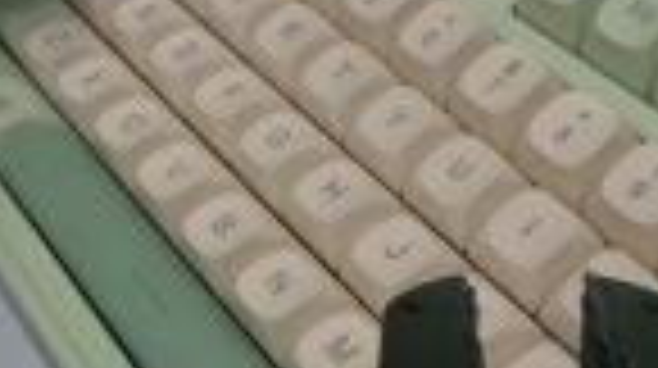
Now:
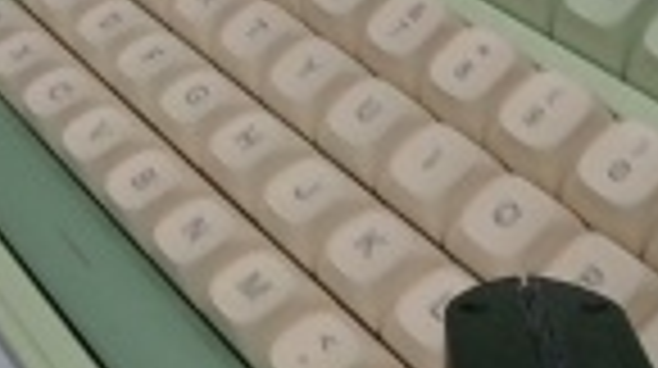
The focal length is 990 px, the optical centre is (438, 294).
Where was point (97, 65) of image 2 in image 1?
[172, 98]
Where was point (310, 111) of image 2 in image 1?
[399, 165]
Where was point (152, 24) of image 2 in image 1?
[230, 58]
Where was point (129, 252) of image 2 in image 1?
[208, 302]
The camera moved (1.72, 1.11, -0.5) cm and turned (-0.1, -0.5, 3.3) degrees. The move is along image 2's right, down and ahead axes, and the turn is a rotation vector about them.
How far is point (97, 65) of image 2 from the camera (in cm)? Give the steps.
In image 1: (172, 98)
Lens distortion: small
Corrected for the turn = (172, 98) rotated by (0.1, 0.5, -3.3) degrees = (170, 112)
Shift in x = 170 - 97 = 73 px
Pixels from centre = 170 - 438 = -268 px
Depth = (focal length * move right - pixels from centre * move ahead) / shift = (990 * 1.72 - (-268) * (-0.5)) / 73 = (1702.8 - 134) / 73 = 1568.8 / 73 = 21.5 cm
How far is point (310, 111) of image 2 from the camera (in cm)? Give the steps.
In image 1: (399, 165)
Lens distortion: small
Corrected for the turn = (399, 165) rotated by (0.1, 0.5, -3.3) degrees = (400, 165)
Shift in x = 400 - 310 = 90 px
Pixels from centre = 400 - 438 = -38 px
Depth = (focal length * move right - pixels from centre * move ahead) / shift = (990 * 1.72 - (-38) * (-0.5)) / 90 = (1702.8 - 19) / 90 = 1683.8 / 90 = 18.7 cm
